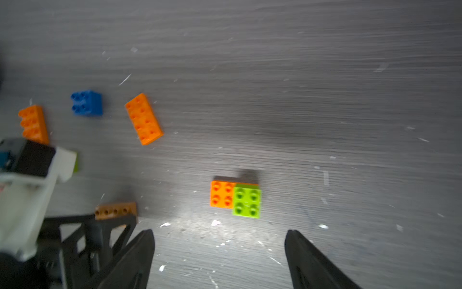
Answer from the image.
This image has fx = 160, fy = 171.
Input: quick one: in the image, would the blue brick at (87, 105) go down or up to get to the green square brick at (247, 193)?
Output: down
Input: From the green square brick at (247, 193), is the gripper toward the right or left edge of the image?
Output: left
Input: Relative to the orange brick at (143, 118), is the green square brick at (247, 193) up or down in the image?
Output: down
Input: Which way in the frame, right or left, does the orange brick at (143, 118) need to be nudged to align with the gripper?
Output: right
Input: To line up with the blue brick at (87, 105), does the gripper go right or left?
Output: left
